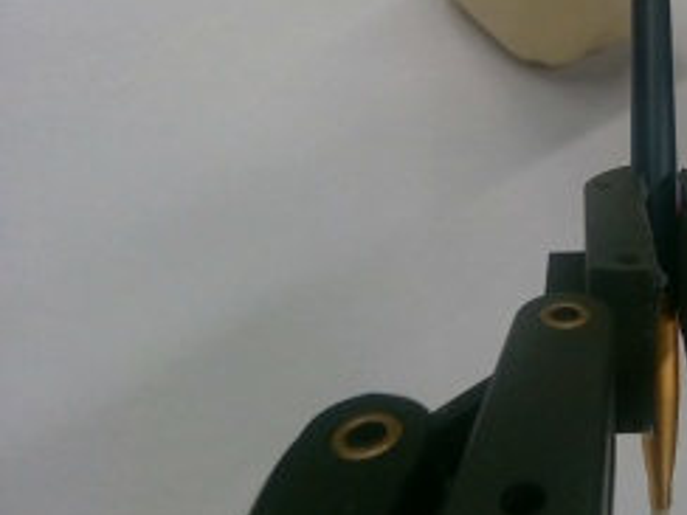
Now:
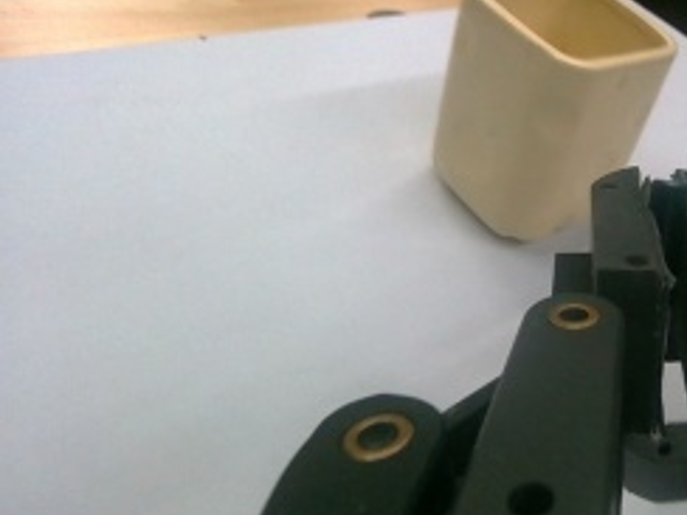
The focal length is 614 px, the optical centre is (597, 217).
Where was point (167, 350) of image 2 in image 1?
[123, 207]
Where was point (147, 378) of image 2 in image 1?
[101, 240]
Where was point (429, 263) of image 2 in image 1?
[436, 96]
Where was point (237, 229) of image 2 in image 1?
[199, 59]
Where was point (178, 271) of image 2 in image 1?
[129, 112]
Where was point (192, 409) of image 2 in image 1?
[159, 275]
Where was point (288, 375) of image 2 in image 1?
[272, 234]
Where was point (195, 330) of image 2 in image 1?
[155, 182]
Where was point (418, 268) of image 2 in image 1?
[423, 103]
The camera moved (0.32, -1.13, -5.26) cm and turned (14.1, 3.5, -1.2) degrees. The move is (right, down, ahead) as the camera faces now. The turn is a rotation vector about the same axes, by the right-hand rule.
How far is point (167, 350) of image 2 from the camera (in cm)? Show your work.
Match in image 1: (123, 207)
Lens distortion: small
Corrected for the turn = (123, 207) rotated by (-14.1, -3.5, 1.2) degrees = (45, 353)
Disparity in x = 45 - 167 = -122 px
Pixels from centre = 45 - 597 = -552 px
Depth = (focal length · move right - pixels from centre · move ahead) / disparity = (614 · 0.32 - (-552) · (-5.26)) / (-122) = (196.48 - 2903.52) / (-122) = -2707.04 / (-122) = 22.2 cm
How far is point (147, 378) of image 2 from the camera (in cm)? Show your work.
Match in image 1: (101, 240)
Lens distortion: small
Corrected for the turn = (101, 240) rotated by (-14.1, -3.5, 1.2) degrees = (12, 390)
Disparity in x = 12 - 147 = -135 px
Pixels from centre = 12 - 597 = -585 px
Depth = (focal length · move right - pixels from centre · move ahead) / disparity = (614 · 0.32 - (-585) · (-5.26)) / (-135) = (196.48 - 3077.1) / (-135) = -2880.62 / (-135) = 21.3 cm
